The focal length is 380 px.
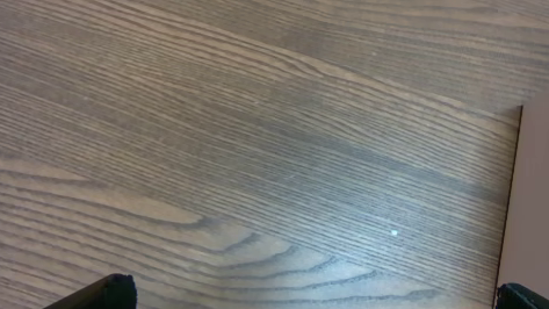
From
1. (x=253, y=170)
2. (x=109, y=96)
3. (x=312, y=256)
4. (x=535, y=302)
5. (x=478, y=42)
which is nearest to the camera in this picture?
(x=535, y=302)

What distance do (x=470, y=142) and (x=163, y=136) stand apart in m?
0.254

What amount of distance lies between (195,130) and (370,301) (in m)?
0.187

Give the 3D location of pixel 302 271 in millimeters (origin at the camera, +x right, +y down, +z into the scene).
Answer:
(21, 85, 272)

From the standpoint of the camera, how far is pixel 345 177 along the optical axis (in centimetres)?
29.6

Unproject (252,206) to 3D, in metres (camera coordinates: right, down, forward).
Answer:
(-0.016, 0.039, 0.288)

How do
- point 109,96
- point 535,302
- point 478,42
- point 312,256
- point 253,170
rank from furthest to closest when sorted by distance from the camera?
point 478,42 → point 109,96 → point 253,170 → point 312,256 → point 535,302

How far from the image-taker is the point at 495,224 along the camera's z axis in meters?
0.282

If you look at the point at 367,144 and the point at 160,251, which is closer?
the point at 160,251

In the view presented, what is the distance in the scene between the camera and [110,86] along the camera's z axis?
32.1 cm

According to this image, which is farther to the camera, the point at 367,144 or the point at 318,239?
the point at 367,144

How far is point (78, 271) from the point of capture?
10.73 inches

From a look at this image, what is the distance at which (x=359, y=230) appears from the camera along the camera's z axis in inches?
11.08

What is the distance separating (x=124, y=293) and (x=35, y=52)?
309 mm

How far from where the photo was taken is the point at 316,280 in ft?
0.884

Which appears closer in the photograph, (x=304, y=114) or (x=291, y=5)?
(x=304, y=114)

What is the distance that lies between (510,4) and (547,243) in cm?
25.9

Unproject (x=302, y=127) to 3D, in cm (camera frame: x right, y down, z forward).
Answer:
(2.4, -2.2, 31.0)

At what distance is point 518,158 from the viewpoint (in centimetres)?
28.9

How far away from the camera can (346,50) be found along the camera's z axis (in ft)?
1.102

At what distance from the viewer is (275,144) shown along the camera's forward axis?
1.001 ft

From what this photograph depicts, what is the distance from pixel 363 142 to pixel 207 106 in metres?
0.132

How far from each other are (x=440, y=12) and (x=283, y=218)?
0.251 m
